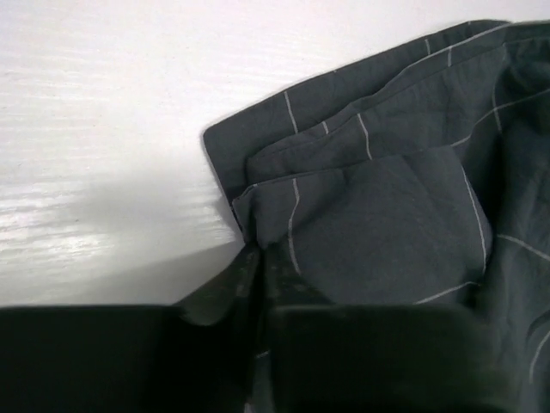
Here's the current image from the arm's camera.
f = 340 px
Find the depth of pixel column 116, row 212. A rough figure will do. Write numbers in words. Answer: Five inches.
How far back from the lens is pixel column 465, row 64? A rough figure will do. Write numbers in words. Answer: Seven inches.
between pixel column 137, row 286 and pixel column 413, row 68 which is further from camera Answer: Pixel column 413, row 68.
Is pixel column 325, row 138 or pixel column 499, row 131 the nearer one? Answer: Pixel column 325, row 138.
